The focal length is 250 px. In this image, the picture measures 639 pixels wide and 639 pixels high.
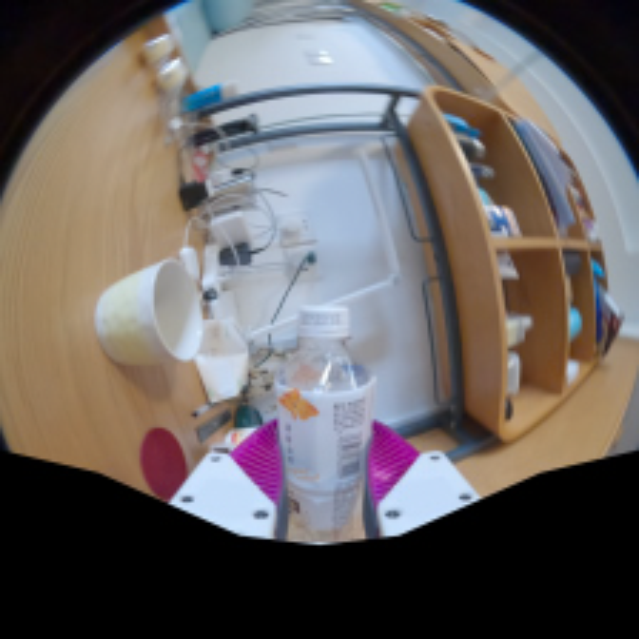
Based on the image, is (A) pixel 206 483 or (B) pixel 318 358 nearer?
(A) pixel 206 483

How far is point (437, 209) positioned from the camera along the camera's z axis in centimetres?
51.0

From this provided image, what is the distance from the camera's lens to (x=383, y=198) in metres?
0.64

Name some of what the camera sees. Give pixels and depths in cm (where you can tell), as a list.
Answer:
- wooden shelf [472, 258]: 43.4 cm
- pale wooden tabletop [72, 201]
- white cup [149, 309]: 14.4 cm

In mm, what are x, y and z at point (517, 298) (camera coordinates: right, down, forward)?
(613, -62, 591)

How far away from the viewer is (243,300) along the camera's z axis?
61.5 centimetres

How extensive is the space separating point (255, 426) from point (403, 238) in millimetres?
607

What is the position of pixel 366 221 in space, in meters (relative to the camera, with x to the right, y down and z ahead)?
(0.123, -0.263, 0.633)

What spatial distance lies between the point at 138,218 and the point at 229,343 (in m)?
0.24

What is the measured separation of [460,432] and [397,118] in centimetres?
86.7

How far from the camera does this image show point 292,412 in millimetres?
102

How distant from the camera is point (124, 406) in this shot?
168 mm

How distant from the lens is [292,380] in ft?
0.34

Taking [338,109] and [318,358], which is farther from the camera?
[338,109]

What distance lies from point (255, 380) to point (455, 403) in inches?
19.88

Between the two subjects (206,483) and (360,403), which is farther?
(360,403)

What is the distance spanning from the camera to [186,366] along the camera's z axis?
0.33 meters

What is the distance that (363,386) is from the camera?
102mm
